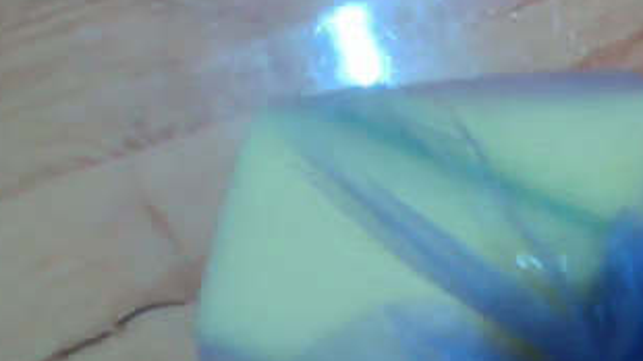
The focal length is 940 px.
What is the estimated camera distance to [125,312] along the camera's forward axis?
355 millimetres

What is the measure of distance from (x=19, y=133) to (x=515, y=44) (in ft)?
0.597

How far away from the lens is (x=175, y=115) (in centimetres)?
35.1

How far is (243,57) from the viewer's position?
0.347 metres

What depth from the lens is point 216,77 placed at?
0.349m

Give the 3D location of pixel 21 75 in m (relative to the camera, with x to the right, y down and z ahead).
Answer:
(-0.106, -0.038, 0.356)

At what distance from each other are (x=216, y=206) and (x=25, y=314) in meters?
0.079

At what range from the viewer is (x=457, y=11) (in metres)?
0.338

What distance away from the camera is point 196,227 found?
352mm

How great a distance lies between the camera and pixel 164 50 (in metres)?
0.350

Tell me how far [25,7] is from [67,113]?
0.040 m

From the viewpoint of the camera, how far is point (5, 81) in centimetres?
35.6

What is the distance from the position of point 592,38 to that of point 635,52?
1.7 cm

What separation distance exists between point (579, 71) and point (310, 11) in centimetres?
10.1

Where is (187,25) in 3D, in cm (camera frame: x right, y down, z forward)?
(-4.8, -5.6, 34.9)

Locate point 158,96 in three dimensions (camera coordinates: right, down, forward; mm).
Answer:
(-58, -30, 351)

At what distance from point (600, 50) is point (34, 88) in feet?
0.674

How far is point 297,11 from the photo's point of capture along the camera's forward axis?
1.130 ft
